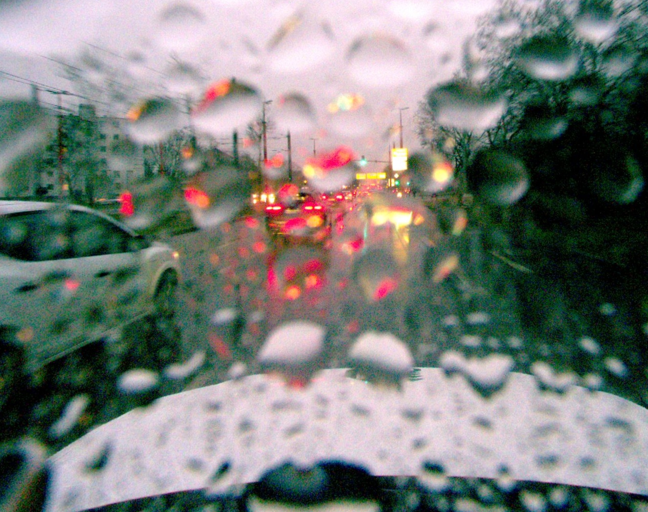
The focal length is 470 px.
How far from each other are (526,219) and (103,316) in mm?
18971

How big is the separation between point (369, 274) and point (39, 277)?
62249 mm

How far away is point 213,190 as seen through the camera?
2911cm

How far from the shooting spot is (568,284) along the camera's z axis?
288 inches

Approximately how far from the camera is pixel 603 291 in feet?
22.2

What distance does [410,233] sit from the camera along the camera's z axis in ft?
212

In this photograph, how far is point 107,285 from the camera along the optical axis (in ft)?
15.4

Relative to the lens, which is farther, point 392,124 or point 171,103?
point 392,124

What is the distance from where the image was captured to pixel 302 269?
46.0ft

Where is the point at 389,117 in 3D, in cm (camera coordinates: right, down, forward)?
(905, -1868, 6222)

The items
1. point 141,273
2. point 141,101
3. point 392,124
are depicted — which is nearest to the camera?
point 141,273

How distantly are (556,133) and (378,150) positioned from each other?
42603mm

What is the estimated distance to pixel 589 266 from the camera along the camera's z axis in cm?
928

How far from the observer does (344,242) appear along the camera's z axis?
1405 cm

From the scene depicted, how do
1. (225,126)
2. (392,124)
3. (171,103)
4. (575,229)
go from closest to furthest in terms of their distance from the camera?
(575,229) < (171,103) < (225,126) < (392,124)

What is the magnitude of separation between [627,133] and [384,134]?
4588cm

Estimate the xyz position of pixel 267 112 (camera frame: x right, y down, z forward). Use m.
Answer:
(-4.00, -10.35, 34.11)

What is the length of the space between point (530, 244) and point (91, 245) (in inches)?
452

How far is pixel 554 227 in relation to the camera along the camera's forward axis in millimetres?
15510

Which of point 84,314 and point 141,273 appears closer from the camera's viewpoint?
point 84,314

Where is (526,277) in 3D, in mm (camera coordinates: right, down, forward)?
(3579, 386, 8083)

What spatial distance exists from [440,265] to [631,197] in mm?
48261

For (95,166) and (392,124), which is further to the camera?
(392,124)
